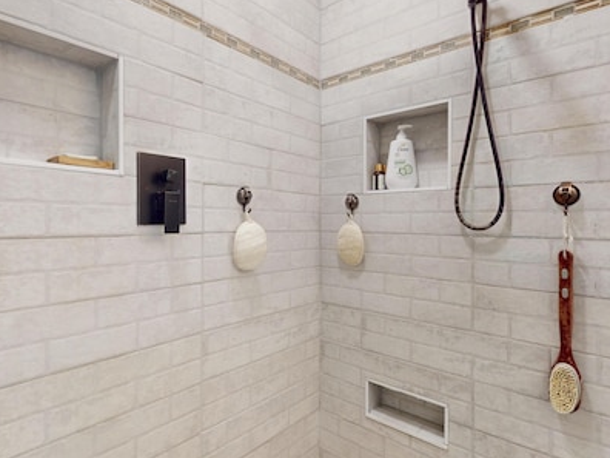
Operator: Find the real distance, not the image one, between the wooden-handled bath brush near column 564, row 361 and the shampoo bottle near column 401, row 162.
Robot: 70 cm
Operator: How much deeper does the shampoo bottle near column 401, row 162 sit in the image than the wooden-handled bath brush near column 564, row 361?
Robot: 35 cm
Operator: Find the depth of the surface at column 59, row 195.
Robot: 97 cm
